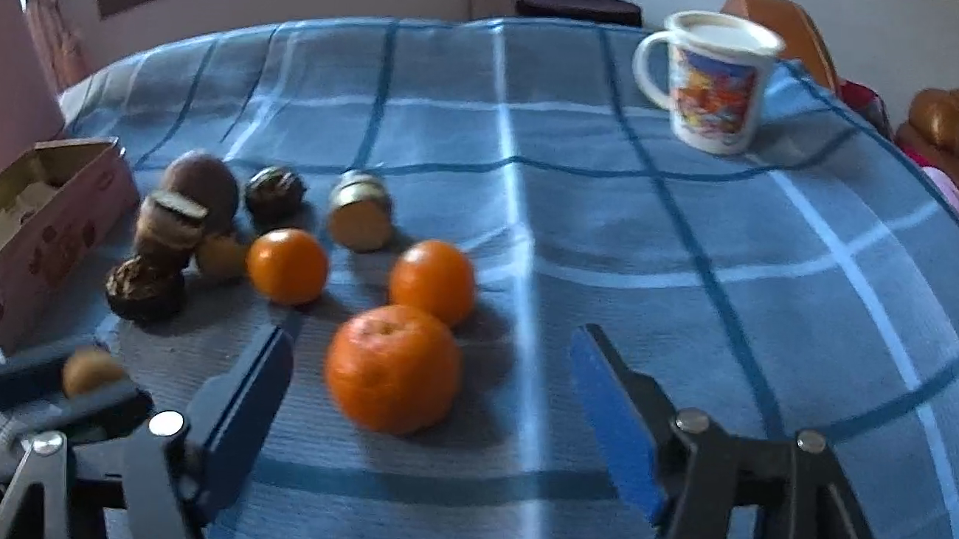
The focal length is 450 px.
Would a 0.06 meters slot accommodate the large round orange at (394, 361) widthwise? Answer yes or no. yes
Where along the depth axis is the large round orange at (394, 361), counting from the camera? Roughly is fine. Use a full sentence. Relative to the camera, the large round orange at (394, 361) sits at a depth of 0.14 meters.
